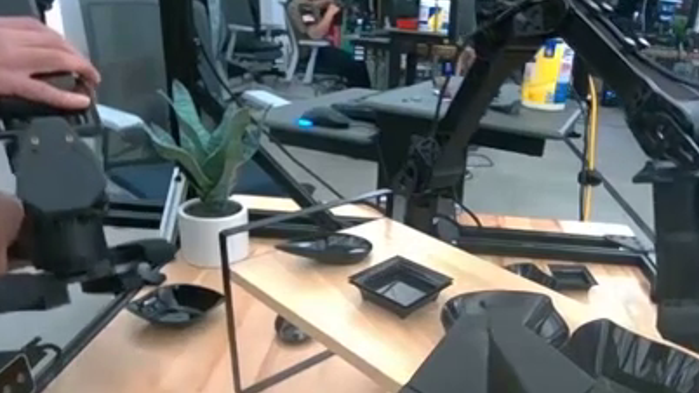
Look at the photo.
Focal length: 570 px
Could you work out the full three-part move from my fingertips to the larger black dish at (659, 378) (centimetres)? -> Right by 13.5 cm, down by 15.4 cm, forward by 21.2 cm
